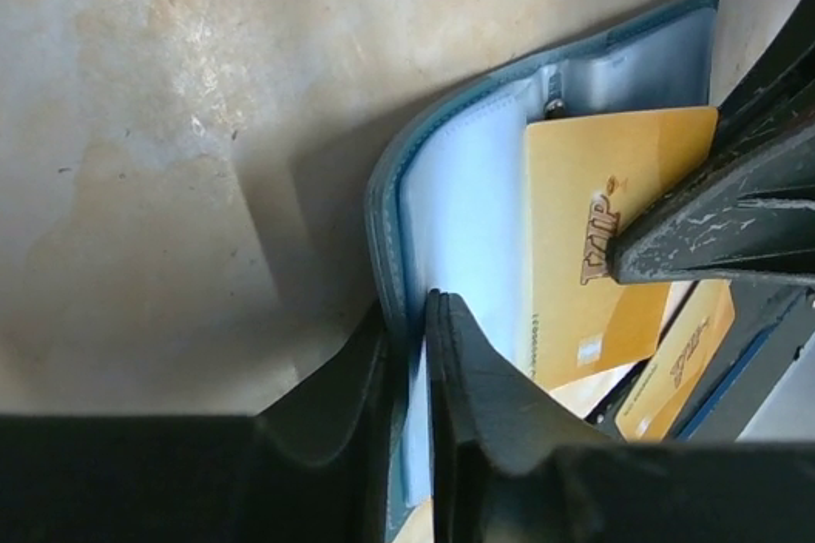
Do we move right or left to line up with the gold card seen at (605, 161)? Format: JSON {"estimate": "right"}
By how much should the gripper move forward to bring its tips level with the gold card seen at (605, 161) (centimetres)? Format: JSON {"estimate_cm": 3.9}
